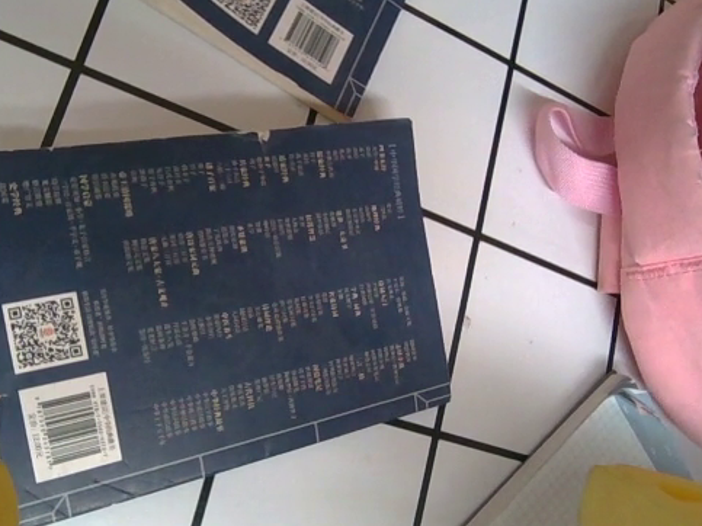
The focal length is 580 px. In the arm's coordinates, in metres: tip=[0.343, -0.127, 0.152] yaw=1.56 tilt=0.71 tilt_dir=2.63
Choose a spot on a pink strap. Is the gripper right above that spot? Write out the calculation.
Pink strap: at (574, 141)
Where the gripper would land: (161, 420)
Offset right in the picture ~ 0.213 m
Offset up in the picture ~ 0.140 m
Picture right, in the arm's axes = (cos(yaw), sin(yaw)) = (cos(1.56), sin(1.56)) = (0.011, 1.000)
Picture up, in the arm's axes = (-sin(yaw), cos(yaw)) = (-1.000, 0.011)
Move = offset right * picture right + offset up * picture up = 0.213 * (0.011, 1.000) + 0.140 * (-1.000, 0.011) = (-0.138, 0.215) m
Target = tip + move = (0.343, -0.127) + (-0.138, 0.215) = (0.205, 0.088) m
Length of the move = sqrt((-0.138)**2 + 0.215**2) = 0.255 m
Lined up (within 0.02 m)? 0.255 >= 0.02, so no
